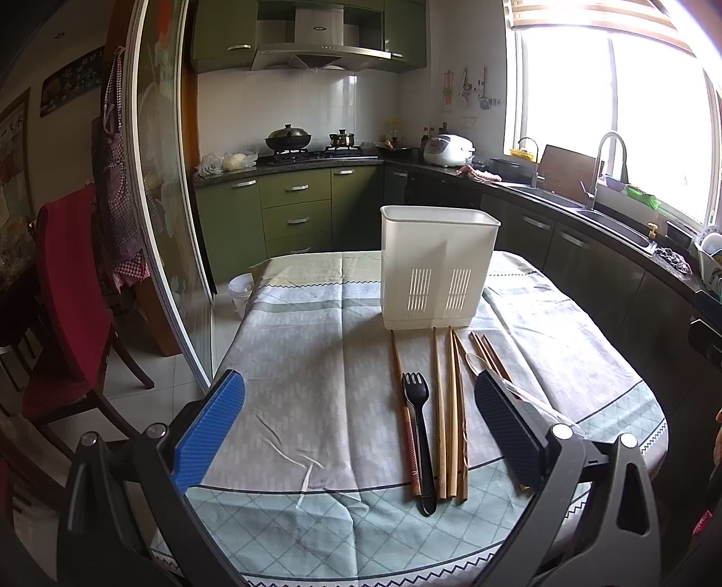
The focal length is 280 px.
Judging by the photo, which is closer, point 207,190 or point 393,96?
point 207,190

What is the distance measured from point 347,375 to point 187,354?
2.479 feet

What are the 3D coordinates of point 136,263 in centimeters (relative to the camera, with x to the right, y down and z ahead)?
(-95.7, -14.2, 91.1)

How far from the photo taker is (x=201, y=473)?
0.064 meters

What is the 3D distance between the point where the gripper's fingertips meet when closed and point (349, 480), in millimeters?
146

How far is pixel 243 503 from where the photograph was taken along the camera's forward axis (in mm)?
174

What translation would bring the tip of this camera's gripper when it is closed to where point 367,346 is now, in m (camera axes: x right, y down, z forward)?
(0.012, 0.030, 0.222)

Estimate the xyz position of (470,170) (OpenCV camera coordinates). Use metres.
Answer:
(0.528, -0.588, 1.139)

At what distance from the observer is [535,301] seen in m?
0.436

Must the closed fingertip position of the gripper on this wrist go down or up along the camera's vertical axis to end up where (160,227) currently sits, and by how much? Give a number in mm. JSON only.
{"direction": "up", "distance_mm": 263}

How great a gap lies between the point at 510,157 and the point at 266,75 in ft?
6.061

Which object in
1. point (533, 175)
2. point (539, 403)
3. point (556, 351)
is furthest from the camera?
point (533, 175)

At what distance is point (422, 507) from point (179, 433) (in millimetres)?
208

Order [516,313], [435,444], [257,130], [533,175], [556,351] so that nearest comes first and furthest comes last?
[435,444], [556,351], [516,313], [533,175], [257,130]

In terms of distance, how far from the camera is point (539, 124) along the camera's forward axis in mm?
1212

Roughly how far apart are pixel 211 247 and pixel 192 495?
1684 mm

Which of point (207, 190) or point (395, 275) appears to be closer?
point (395, 275)

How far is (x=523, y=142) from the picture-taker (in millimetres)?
1347

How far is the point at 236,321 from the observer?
152.2 centimetres

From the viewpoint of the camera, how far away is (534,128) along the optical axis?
4.136 feet

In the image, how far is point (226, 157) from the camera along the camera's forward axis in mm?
1494

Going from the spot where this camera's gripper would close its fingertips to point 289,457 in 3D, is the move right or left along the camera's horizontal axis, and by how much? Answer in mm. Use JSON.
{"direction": "left", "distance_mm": 64}

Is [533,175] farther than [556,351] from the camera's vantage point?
Yes

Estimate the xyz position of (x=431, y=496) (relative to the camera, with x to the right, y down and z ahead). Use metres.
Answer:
(0.062, 0.172, 0.187)

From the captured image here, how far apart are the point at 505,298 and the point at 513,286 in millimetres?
57

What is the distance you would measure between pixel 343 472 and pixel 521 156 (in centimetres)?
181.8

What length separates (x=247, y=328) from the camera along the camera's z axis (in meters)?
0.373
